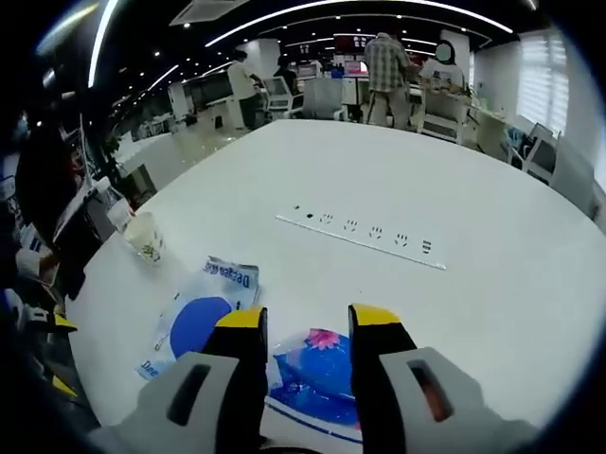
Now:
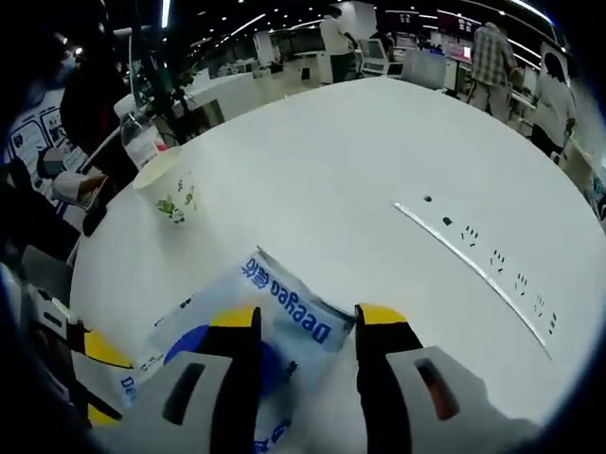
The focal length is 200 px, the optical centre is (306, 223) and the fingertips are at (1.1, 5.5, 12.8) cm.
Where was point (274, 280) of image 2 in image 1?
[217, 267]
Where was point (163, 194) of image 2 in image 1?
[147, 241]
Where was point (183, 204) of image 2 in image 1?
[158, 247]
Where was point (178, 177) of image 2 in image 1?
[153, 229]
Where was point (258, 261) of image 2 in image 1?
[211, 262]
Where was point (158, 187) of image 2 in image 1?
[143, 237]
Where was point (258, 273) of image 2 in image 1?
[212, 268]
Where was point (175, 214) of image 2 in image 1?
[154, 254]
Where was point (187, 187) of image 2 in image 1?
[159, 236]
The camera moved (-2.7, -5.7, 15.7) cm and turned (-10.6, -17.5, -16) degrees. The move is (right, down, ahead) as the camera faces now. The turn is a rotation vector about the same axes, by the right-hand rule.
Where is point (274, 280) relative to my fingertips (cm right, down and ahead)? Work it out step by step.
Same point in image 1: (217, 267)
Lens distortion: small
Corrected for the turn = (217, 267) rotated by (10.6, 17.5, 16) degrees = (281, 212)
Shift in y = 212 - 280 = -68 px
Pixels from centre = 212 - 223 = -11 px
Depth = (focal length · move down - pixels from centre · move ahead) / shift = (200 · (-5.7) - (-11) · 15.7) / (-68) = (-1140 - (-172.7)) / (-68) = -967.3 / (-68) = 14.2 cm
Right of the camera ≈ -2.4 cm
Down from the camera ≈ 4.2 cm
From the fingertips = (right, down, depth) - fingertips = (-2.4, 4.2, 14.2) - (1.1, 5.5, 12.8) = (-3.5, -1.3, 1.4) cm
If I closed now, would that point be between the fingertips? maybe
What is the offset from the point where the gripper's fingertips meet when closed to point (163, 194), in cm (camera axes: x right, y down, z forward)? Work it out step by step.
Same point in image 1: (147, 241)
Lens distortion: too large to triangulate
Estimated depth ≈ 16.4 cm
Right of the camera ≈ -14.6 cm
Down from the camera ≈ -2.9 cm
From the fingertips = (right, down, depth) - fingertips = (-14.6, -2.9, 16.4) - (1.1, 5.5, 12.8) = (-15.7, -8.4, 3.6) cm
If I closed now, would that point be between the fingertips? no
